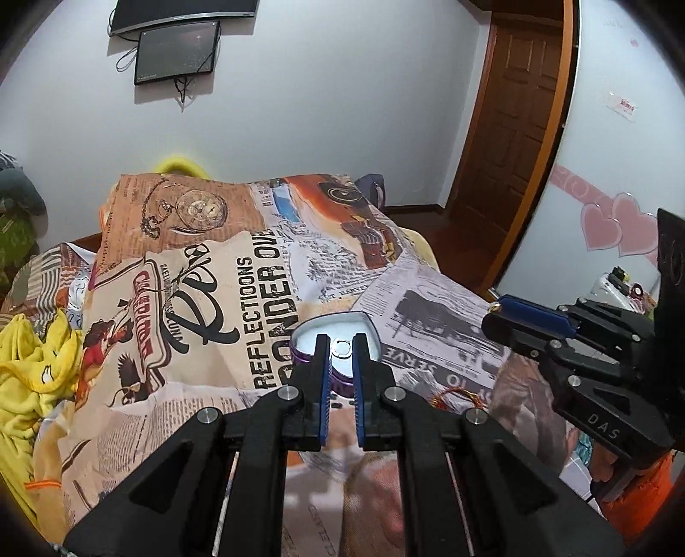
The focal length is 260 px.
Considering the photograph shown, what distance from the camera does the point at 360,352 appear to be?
104mm

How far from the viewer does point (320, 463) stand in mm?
176

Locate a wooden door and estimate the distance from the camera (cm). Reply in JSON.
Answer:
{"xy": [513, 128], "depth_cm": 137.7}

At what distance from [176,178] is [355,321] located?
624 mm

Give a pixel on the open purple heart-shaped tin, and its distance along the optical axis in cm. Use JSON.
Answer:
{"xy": [306, 339], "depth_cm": 28.1}

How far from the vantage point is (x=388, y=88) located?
1.349 metres

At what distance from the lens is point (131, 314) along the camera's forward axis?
0.303 metres

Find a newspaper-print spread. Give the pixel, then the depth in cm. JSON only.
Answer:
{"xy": [240, 278], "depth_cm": 35.8}

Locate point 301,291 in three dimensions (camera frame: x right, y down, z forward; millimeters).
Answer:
(-59, 21, 364)

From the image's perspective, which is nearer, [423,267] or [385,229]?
[423,267]

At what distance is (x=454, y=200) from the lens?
6.870ft

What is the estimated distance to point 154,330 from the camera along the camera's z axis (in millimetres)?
245

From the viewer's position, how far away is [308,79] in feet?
3.686

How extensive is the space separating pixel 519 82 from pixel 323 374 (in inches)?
87.31

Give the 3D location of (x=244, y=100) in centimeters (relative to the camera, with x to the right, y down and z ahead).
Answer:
(-50.4, -89.6, 105.0)

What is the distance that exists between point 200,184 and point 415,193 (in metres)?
1.798

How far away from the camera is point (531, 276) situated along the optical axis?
1.046m

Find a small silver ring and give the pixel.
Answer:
[341, 348]

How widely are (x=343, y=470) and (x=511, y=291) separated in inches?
52.40

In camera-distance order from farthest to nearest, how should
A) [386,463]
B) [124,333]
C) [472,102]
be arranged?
[472,102] > [124,333] > [386,463]

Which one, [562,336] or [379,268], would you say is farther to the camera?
[379,268]
